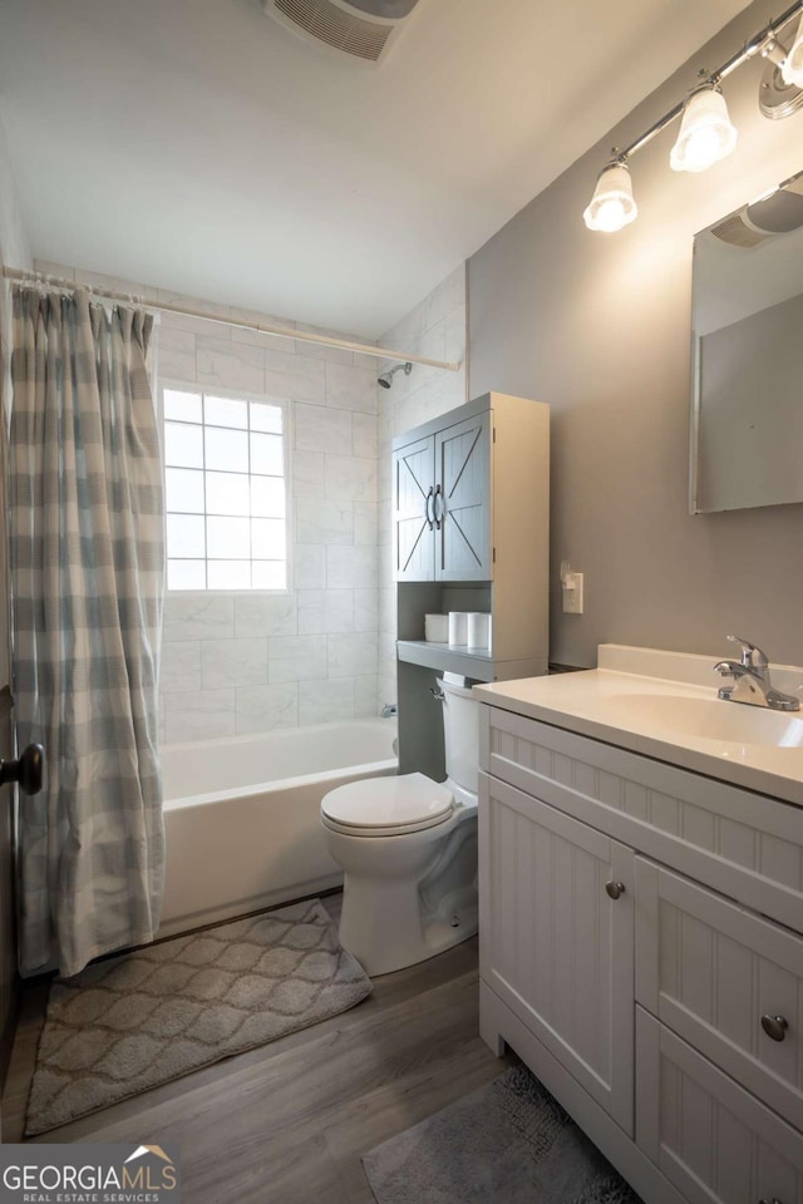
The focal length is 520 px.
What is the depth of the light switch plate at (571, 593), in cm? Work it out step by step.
Endpoints: (573, 572), (573, 614)
True size ≈ 14.0 cm
Size in the image = 614 − 572 = 42 px
Depth = focal length × true size ÷ size in the image = 520 × 14.0 ÷ 42 = 173.3 cm
